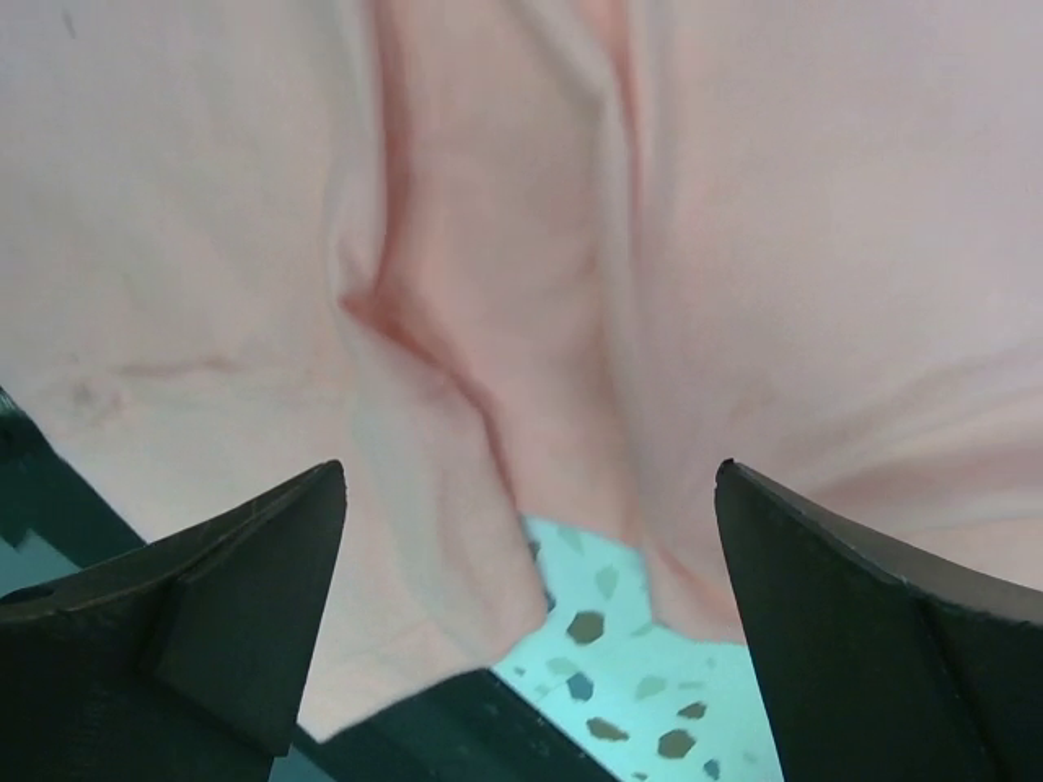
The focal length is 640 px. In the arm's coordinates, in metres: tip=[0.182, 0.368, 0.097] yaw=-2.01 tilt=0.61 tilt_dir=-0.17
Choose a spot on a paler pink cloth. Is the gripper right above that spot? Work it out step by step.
Paler pink cloth: pixel (509, 256)
Going straight down, the gripper lands at: (576, 380)
Gap right in the picture: about -0.024 m
Gap up in the picture: about 0.044 m
Picture right, in the arm's axes = (cos(yaw), sin(yaw)) = (cos(-2.01), sin(-2.01)) = (-0.425, -0.905)
Picture up, in the arm's axes = (-sin(yaw), cos(yaw)) = (0.905, -0.425)
Move = gap right * picture right + gap up * picture up = -0.024 * (-0.425, -0.905) + 0.044 * (0.905, -0.425) = (0.050, 0.003) m
Target = tip + move = (0.182, 0.368) + (0.050, 0.003) = (0.232, 0.371) m
Distance to move = sqrt(0.050^2 + 0.003^2) = 0.050 m
Lined up (within 0.02 m)? 0.050 >= 0.02, so no
